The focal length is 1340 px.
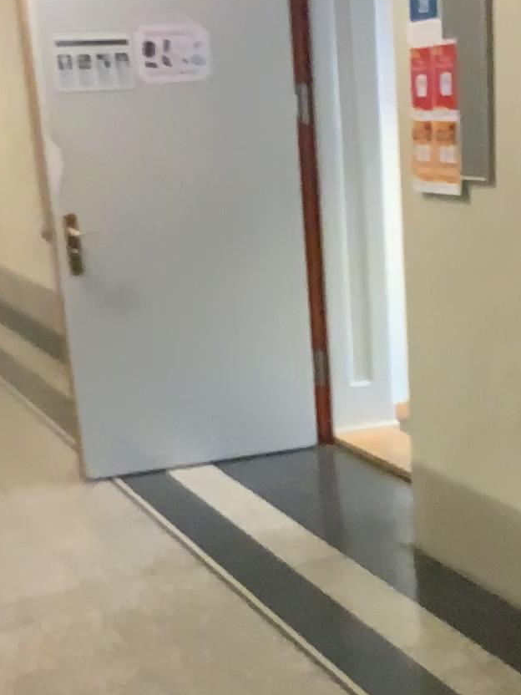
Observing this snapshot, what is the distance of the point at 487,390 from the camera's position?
391 centimetres

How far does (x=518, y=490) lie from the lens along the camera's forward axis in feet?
12.5

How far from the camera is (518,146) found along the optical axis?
11.9 feet

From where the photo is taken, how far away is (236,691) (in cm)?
344

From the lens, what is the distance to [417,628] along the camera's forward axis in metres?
3.74

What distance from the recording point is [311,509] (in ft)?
16.1
